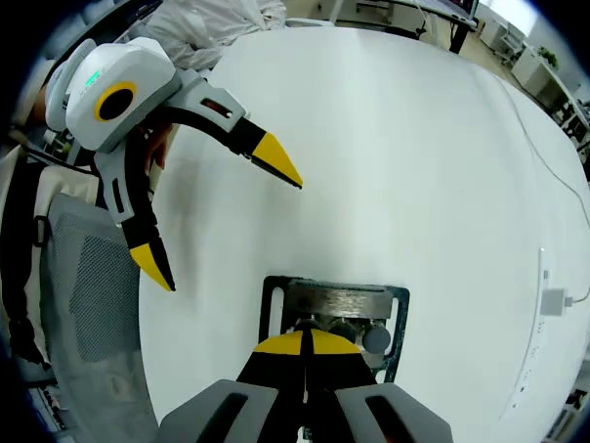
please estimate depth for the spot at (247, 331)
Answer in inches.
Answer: 7.1 inches
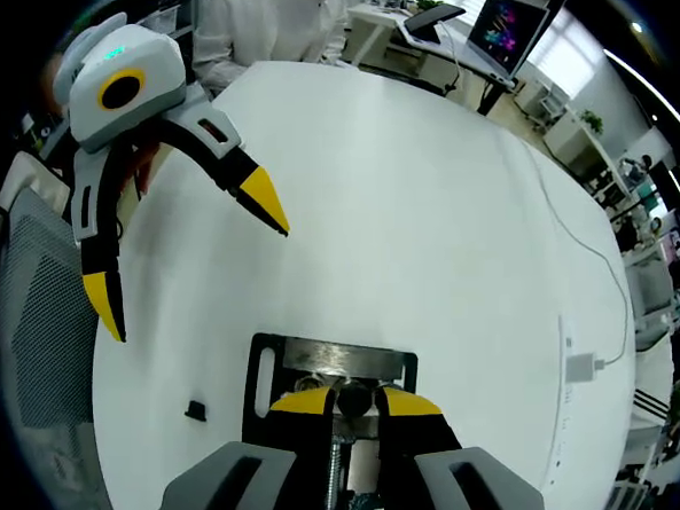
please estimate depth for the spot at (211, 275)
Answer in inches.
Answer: 7.6 inches
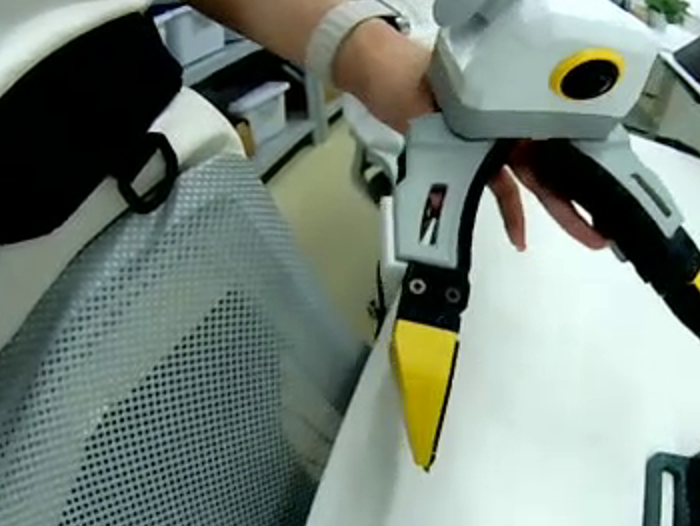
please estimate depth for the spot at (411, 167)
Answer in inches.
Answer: 6.4 inches
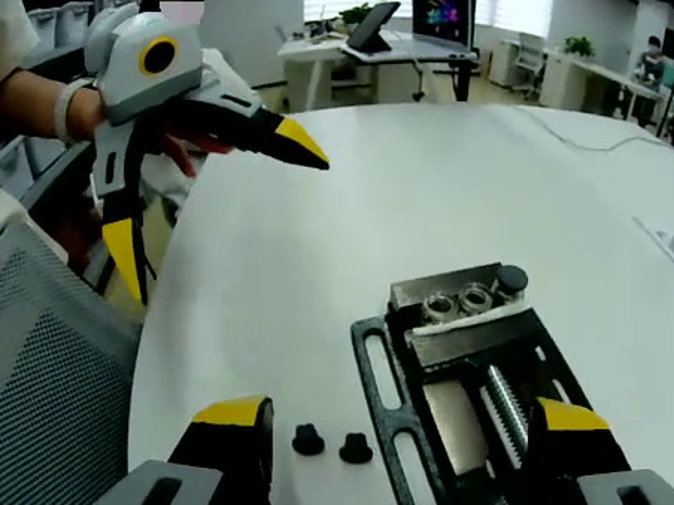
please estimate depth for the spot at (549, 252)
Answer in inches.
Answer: 9.9 inches
